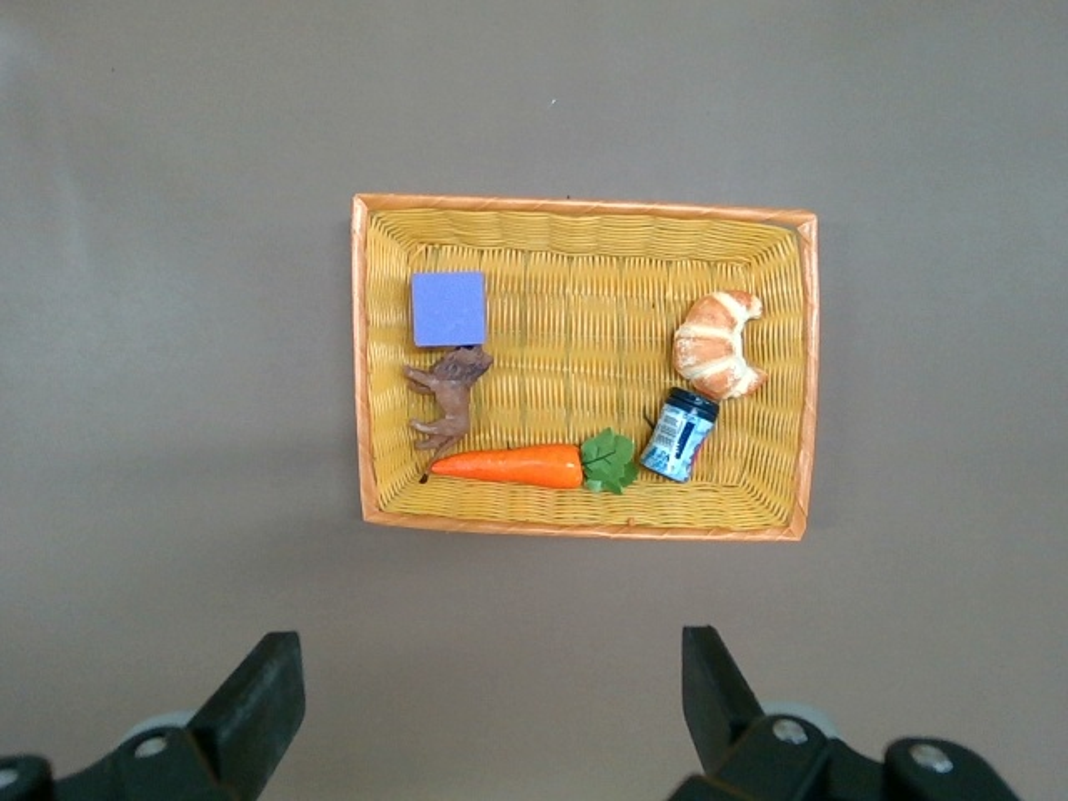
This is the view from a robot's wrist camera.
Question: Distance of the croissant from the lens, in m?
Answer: 0.564

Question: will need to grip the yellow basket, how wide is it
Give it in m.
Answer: 0.393

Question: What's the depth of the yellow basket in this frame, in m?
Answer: 0.599

